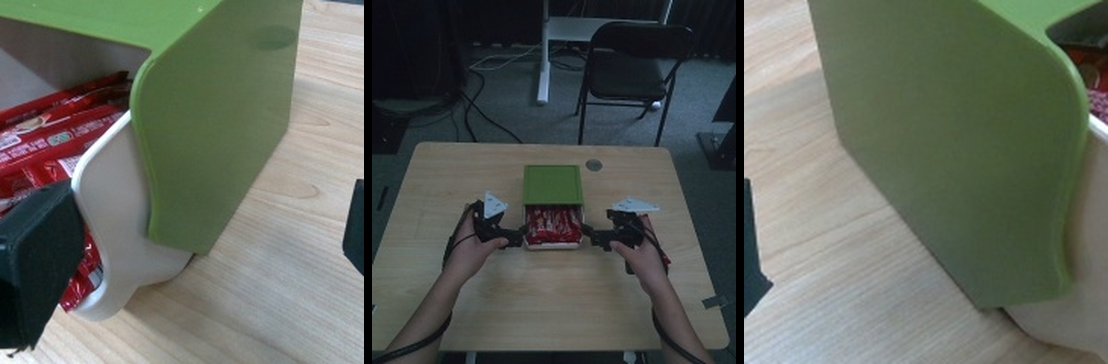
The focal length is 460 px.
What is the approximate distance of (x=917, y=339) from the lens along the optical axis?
181mm

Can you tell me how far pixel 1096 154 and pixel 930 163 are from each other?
73 millimetres

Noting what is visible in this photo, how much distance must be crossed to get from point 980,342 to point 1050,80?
0.122 metres

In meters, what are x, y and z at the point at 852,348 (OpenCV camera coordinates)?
(-0.029, 0.066, 0.179)

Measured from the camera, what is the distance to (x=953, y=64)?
0.117m

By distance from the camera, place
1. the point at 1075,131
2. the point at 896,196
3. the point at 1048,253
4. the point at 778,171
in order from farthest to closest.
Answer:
the point at 778,171
the point at 896,196
the point at 1048,253
the point at 1075,131

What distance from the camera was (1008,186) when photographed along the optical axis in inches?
4.77

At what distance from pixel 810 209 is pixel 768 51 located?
0.137 m

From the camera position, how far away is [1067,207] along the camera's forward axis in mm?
107

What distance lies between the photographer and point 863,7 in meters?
0.147

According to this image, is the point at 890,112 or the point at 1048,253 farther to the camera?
the point at 890,112

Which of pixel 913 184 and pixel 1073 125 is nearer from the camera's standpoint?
pixel 1073 125

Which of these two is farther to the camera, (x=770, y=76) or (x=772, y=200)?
(x=770, y=76)

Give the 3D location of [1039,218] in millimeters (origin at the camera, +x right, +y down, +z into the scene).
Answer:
(29, 9, 115)

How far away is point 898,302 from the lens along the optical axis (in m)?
0.191

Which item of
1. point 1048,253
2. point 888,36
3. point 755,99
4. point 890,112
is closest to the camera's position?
point 1048,253

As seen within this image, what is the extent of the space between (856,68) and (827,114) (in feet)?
0.300

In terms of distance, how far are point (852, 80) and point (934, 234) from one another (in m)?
0.071

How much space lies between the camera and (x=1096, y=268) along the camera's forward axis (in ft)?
0.332

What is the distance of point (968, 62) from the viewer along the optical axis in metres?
0.112

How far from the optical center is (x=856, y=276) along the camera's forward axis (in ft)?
0.649

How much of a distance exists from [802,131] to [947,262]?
0.118 m

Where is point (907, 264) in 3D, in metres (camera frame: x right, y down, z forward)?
(-0.008, 0.036, 0.202)
